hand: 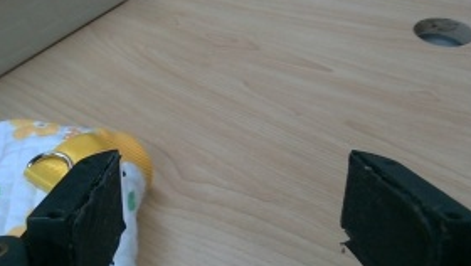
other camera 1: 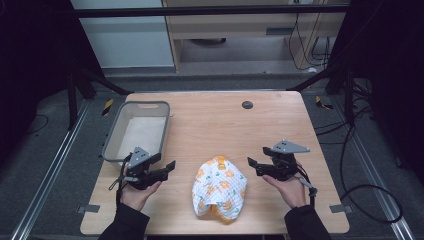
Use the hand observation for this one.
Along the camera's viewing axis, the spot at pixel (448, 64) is 31.8 centimeters out.
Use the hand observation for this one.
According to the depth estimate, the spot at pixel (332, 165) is 24.8 centimeters from the camera.
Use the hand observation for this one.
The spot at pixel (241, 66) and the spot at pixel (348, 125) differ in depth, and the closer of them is the spot at pixel (348, 125).
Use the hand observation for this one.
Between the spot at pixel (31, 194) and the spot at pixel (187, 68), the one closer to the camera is the spot at pixel (31, 194).
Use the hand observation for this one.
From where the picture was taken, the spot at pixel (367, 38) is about 35.2 centimeters away.
